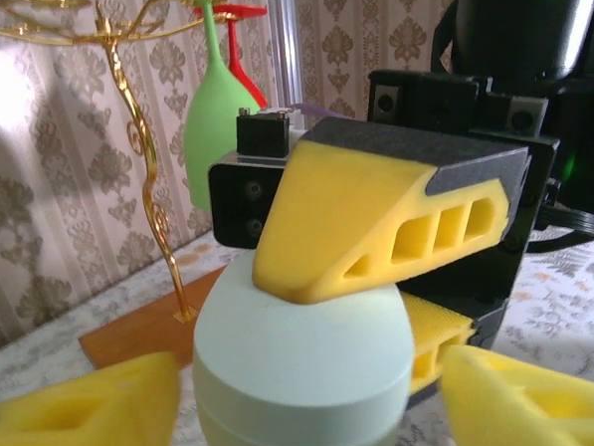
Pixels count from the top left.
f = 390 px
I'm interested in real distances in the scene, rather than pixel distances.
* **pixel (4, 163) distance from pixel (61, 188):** 6.8 centimeters
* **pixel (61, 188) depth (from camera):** 50.8 centimeters
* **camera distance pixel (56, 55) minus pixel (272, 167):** 31.9 centimeters
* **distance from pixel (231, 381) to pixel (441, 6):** 73.4 centimeters
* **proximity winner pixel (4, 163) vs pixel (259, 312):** pixel (259, 312)
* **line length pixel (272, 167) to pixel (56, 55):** 46.7 centimeters
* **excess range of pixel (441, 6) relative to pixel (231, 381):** 57.4 centimeters
